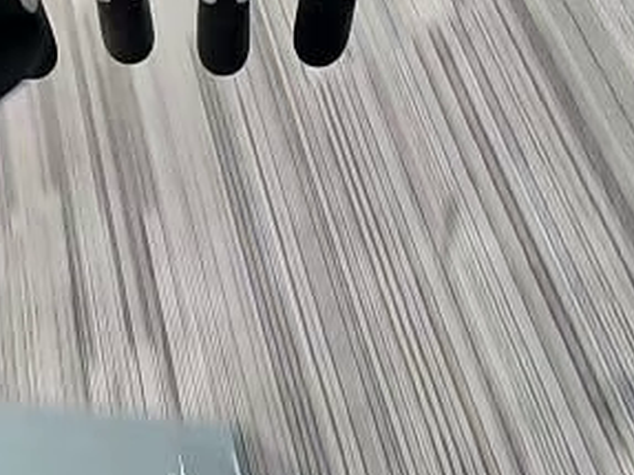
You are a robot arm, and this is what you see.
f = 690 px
How far is the surface at (89, 387) to the surface at (23, 416) in cm? A rough figure will do. Answer in a sentence. Answer: A string stretched from the surface at (89, 387) to the surface at (23, 416) would measure 29 cm.
Say the depth of the surface at (23, 416). Measure in cm. A rough figure will do. Answer in a sentence. Answer: The distance between the lens and the surface at (23, 416) is 35 cm.
Check: the surface at (515, 409) nearer than 21 cm to camera? Yes or no? Answer: no
